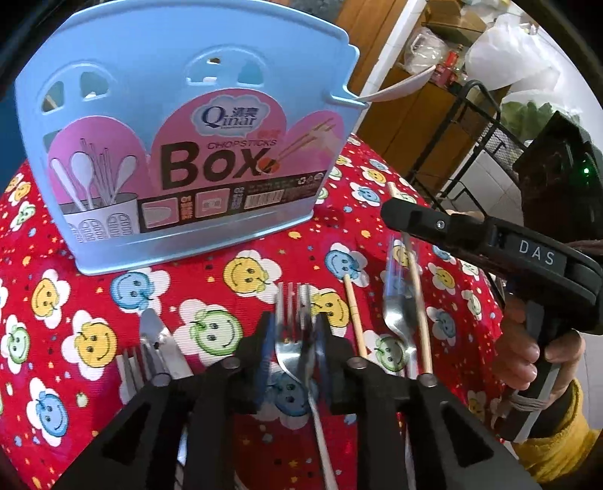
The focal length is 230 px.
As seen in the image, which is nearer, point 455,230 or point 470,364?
point 455,230

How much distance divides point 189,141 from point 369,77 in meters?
1.444

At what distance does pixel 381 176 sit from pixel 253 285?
250 millimetres

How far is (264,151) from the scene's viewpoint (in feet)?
0.349

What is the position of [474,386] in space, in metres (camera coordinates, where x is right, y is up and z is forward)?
(0.157, -0.113, 0.136)

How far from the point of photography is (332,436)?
0.321ft

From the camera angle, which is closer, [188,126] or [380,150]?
[188,126]

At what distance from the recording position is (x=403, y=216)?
13.3 centimetres

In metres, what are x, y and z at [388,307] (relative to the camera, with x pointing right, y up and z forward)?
(0.066, -0.036, 0.156)

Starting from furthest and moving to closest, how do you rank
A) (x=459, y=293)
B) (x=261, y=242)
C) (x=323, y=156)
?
1. (x=459, y=293)
2. (x=261, y=242)
3. (x=323, y=156)

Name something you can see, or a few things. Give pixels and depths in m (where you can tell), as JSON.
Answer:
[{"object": "knife", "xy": [158, 339], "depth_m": 0.101}, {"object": "red smiley tablecloth", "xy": [113, 301], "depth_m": 0.103}, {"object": "black wire rack", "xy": [471, 124]}, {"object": "metal fork", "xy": [291, 339], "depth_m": 0.126}]

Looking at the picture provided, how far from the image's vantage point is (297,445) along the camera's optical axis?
90 mm

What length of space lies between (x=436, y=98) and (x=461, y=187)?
0.454m

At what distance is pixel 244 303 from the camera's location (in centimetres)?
13.2

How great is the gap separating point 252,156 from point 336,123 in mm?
54

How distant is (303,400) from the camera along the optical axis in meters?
0.107

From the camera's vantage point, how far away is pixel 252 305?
13.3 centimetres

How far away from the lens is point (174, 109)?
0.064 meters
